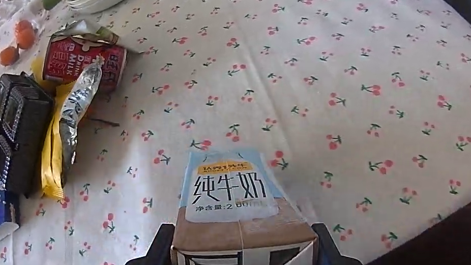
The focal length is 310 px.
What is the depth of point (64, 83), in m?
0.280
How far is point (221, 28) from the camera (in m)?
0.334
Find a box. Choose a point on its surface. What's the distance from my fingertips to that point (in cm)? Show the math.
Where the fingertips would meet: at (246, 238), depth ≈ 12.9 cm
Box: at (243, 249), depth ≈ 9.5 cm
Ahead = object depth - fingertip depth = 9.5 - 12.9 = -3.4 cm
Right of the fingertips ≈ -0.1 cm
Down from the fingertips ≈ -0.6 cm
Total distance = √(ahead² + right² + down²) = √((-3.4)² + (-0.1)² + (-0.6)²) = 3.5 cm
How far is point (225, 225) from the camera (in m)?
0.107
